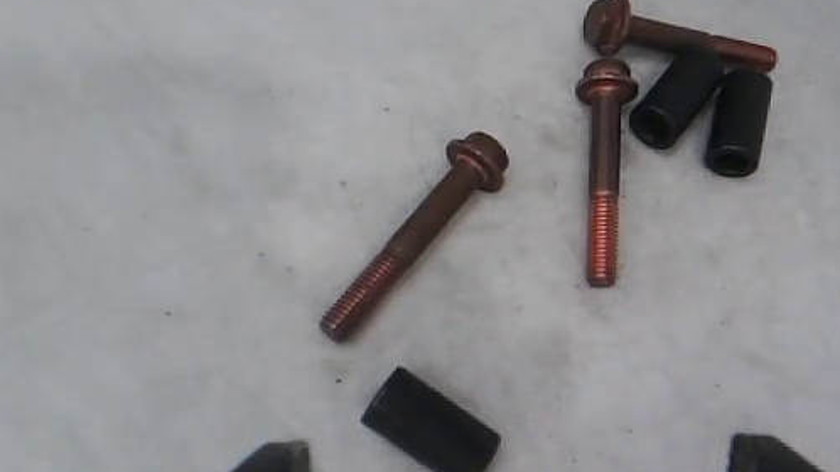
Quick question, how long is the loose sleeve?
Approx. 1.3 inches.
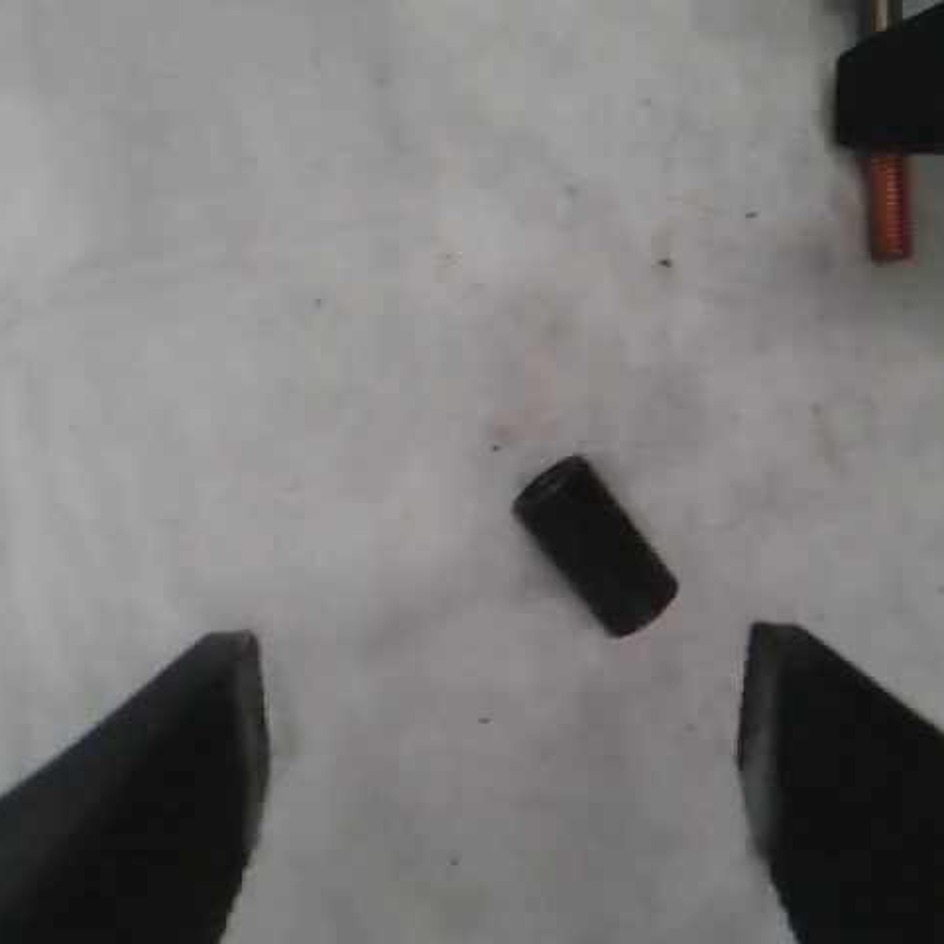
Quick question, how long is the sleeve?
Approx. 1.4 inches.
